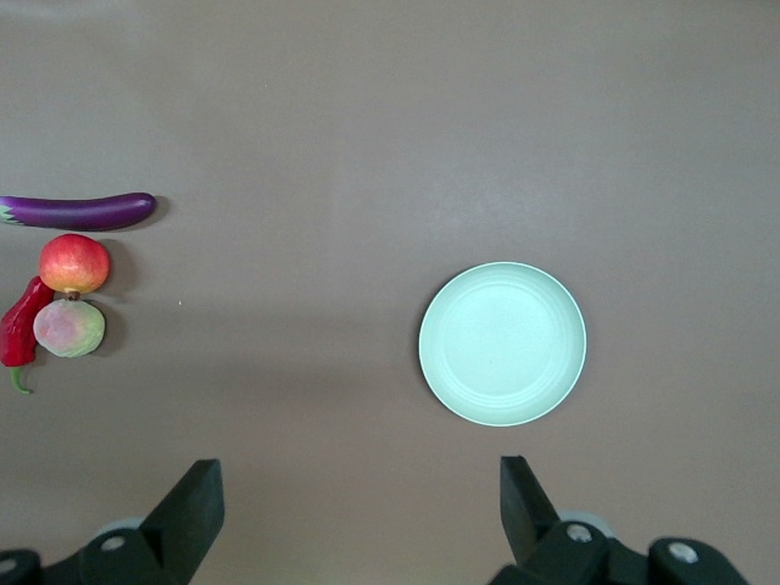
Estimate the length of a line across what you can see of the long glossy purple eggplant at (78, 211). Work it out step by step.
Actual span ≈ 4.1 cm
Opposite edges: (78, 200), (79, 231)
Span in the image = √((79 - 78)² + (231 - 200)²) = 31 px
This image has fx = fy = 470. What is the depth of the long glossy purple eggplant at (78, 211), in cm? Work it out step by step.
Distance from the camera = focal length × actual span / span in the image = 470 × 4.1 / 31 = 62.2 cm
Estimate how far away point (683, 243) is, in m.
0.637
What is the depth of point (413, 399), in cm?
66.5
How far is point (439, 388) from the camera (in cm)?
64.2
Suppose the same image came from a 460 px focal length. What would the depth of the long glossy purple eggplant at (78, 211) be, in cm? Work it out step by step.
Distance from the camera = focal length × actual span / span in the image = 460 × 4.1 / 31 = 60.8 cm
